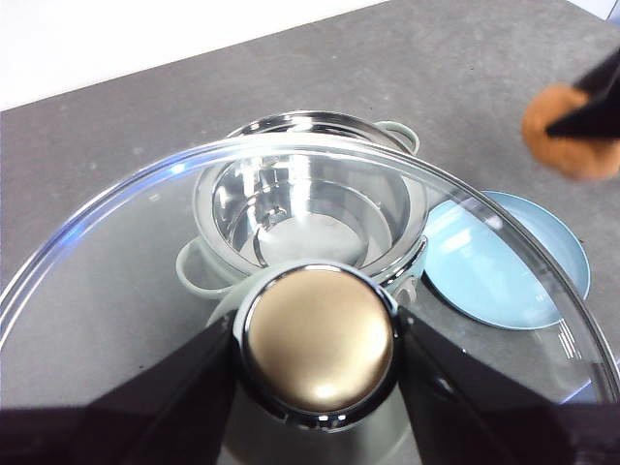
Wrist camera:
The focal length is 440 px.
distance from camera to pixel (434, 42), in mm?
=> I'd estimate 857 mm.
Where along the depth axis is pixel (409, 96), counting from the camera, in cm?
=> Estimated at 75.4 cm.
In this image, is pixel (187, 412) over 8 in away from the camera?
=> No.
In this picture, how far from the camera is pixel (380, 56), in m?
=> Looks like 0.827 m.
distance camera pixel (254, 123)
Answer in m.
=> That's 0.507 m.
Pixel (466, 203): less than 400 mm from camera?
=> Yes.
